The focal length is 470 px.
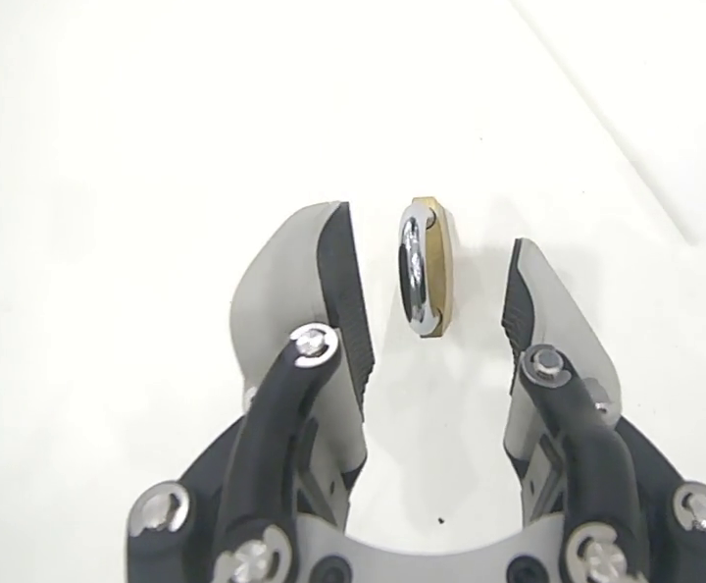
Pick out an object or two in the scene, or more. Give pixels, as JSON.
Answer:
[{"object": "lock", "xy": [423, 275]}]

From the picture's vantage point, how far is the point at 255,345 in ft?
0.325

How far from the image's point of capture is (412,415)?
18.4 cm

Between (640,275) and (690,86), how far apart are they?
0.070m

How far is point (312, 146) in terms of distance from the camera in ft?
0.609

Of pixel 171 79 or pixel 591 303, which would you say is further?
pixel 171 79

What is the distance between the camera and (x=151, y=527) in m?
0.077

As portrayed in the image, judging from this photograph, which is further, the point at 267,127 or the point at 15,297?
the point at 15,297

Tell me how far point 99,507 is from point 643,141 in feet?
0.895

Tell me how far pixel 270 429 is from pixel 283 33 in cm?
16.4

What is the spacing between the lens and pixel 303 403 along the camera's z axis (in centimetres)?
8.4

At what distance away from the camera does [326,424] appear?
88mm

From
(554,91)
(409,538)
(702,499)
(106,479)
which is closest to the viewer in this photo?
(702,499)

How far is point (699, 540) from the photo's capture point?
63mm

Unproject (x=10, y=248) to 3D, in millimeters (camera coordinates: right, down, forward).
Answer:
(-153, -19, 232)

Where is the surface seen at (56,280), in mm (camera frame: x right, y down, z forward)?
(-129, -5, 226)

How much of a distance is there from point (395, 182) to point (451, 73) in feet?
0.151

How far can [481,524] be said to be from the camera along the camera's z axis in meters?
0.180
